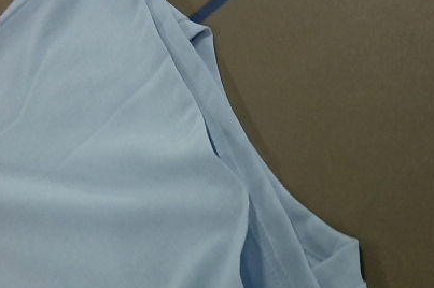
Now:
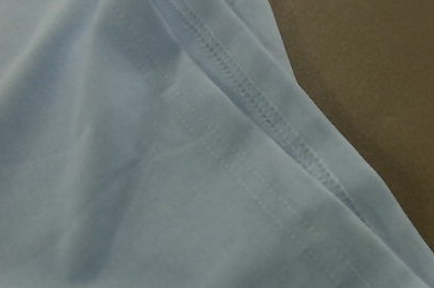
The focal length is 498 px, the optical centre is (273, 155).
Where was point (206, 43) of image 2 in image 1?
out of view
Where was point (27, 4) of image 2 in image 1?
[162, 259]
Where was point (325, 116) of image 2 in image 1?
out of view
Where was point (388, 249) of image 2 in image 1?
out of view
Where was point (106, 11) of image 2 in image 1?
[224, 282]
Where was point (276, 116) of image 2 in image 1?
out of view
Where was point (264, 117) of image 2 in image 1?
out of view
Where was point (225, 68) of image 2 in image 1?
out of view
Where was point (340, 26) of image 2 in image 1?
out of view
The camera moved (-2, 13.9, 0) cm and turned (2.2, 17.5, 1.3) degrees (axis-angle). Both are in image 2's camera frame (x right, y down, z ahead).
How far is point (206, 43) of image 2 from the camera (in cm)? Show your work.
In image 1: out of view, so can't triangulate
Depth by eye ≈ 21.0 cm
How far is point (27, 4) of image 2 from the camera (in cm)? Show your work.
In image 1: (162, 259)
Lens distortion: small
Corrected for the turn = (162, 259) rotated by (-2.2, -17.5, -1.3) degrees = (-14, 299)
Parallax in y = 299 − 4 = 295 px
Pixels from centre = 299 − 155 = 144 px
Depth = (focal length × move down − pixels from centre × move ahead) ÷ parallax = (498 × 13.9 − 144 × 0) ÷ 295 = (6922.2 − 0) ÷ 295 = 6922.2 ÷ 295 = 23.5 cm
